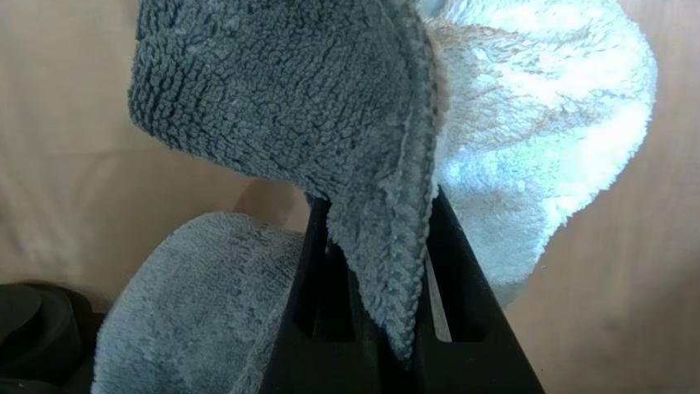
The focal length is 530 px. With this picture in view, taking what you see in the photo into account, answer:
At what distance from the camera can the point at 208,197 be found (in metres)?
0.51

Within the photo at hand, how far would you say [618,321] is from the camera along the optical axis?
566 mm

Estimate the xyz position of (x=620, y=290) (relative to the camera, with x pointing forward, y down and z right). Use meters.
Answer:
(0.549, 0.097, 0.278)

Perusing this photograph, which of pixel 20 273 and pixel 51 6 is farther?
pixel 20 273

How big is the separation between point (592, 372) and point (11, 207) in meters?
0.64

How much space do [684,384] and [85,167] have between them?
2.256 feet

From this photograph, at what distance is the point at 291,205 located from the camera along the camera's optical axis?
50.2 cm

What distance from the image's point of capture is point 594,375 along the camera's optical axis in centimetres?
59.6

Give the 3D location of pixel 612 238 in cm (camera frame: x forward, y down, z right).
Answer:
(52.2, 4.1, 25.6)

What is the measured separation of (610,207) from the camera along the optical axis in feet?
1.66

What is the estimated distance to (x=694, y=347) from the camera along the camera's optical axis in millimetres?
585

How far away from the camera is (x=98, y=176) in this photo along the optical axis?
496 millimetres

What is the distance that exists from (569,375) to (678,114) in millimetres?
301

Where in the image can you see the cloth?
[298, 63]

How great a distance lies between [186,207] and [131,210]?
0.182 ft

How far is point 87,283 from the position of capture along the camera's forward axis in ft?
1.79

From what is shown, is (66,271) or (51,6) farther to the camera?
(66,271)
